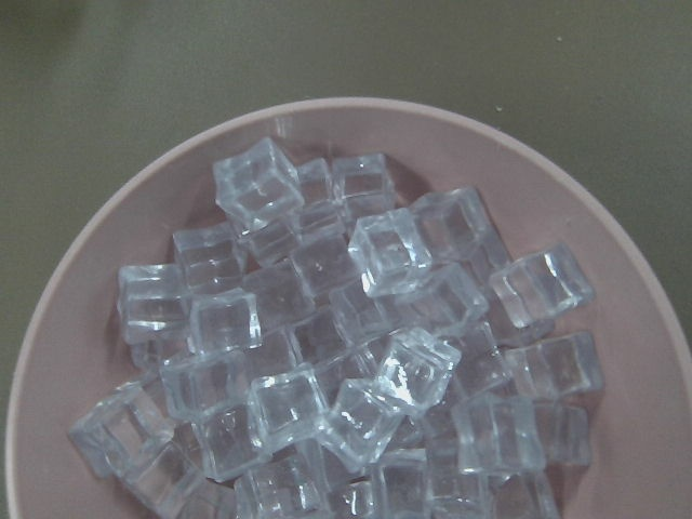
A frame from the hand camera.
**Does the ice @ (544, 283) stretch wider than 11 millimeters?**
yep

**What's the distance to the round pink bowl from the camera position? No need to be exact.**
approximately 170 millimeters

**Please tell me the depth of the ice @ (544, 283) as seen from the camera. No need to be exact.**
approximately 170 millimeters

